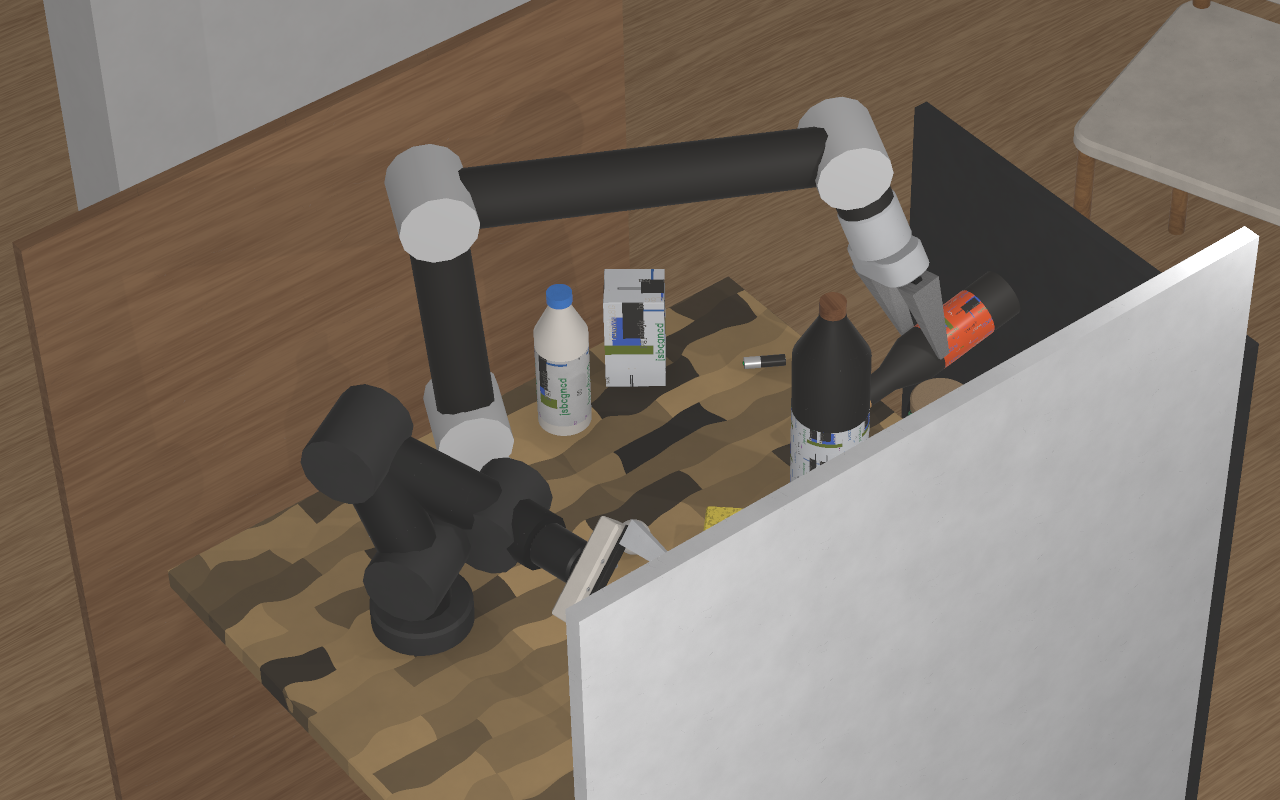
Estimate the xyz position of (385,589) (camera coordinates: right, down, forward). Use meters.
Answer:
(-0.277, 0.206, 3.784)

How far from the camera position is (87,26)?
4989mm

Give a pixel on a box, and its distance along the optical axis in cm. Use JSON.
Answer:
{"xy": [634, 327], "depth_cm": 408.2}

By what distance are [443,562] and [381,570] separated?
0.068 metres

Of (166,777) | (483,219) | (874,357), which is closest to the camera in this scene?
(483,219)

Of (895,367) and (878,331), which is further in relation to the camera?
(878,331)

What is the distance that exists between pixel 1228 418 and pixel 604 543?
0.680m

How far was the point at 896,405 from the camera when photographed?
5.439 m

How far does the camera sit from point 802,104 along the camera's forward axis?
600.2 centimetres

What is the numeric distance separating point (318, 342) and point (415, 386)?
19.9 cm

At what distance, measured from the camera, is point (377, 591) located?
3792 mm

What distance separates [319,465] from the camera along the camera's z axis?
369.2cm

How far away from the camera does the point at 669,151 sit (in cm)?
377.0

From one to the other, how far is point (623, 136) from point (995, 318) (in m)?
0.610

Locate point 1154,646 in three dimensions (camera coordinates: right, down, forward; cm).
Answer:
(55.2, 26.4, 373.2)

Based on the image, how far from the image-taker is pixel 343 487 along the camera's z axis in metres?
3.700

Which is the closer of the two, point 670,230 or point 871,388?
point 871,388

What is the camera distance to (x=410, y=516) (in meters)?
3.746
